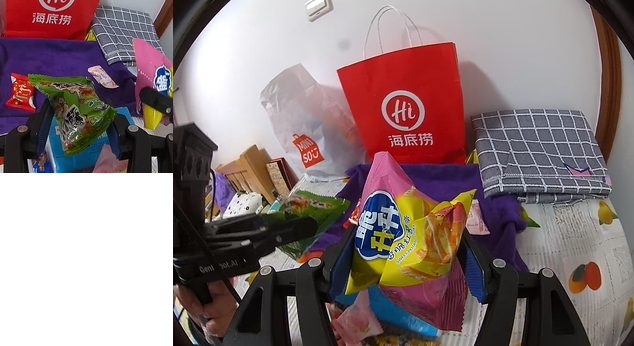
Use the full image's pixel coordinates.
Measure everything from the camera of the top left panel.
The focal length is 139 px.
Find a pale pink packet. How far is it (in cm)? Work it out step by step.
Location: (102, 77)
Edge pixels: (92, 66), (112, 88)
Size in the image = √((112 − 92)² + (88 − 66)²) = 30 px
True size ≈ 7.5 cm
Depth = focal length × true size ÷ size in the image = 139 × 7.5 ÷ 30 = 34.8 cm
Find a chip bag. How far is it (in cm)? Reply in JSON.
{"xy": [159, 77], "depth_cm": 13.2}
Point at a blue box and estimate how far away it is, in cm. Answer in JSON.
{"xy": [80, 156], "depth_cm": 16.2}
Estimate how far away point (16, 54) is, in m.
0.318
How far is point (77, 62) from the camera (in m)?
0.369
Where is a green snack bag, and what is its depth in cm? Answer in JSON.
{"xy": [75, 109], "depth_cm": 9.1}
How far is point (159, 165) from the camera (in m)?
0.055
